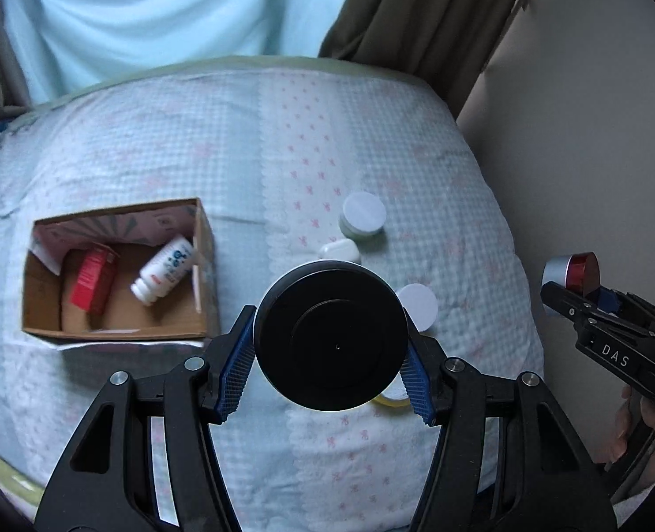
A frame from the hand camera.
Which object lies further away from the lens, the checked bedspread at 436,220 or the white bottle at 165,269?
Farther: the checked bedspread

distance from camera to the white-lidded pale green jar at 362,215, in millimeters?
405 mm from the camera.

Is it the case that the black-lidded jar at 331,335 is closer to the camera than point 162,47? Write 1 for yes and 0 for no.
1

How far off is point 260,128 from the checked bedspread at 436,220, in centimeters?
Around 38.0 cm.

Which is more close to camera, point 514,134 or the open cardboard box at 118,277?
Looks like the open cardboard box at 118,277.

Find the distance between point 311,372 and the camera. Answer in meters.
Looks like 0.079 m.

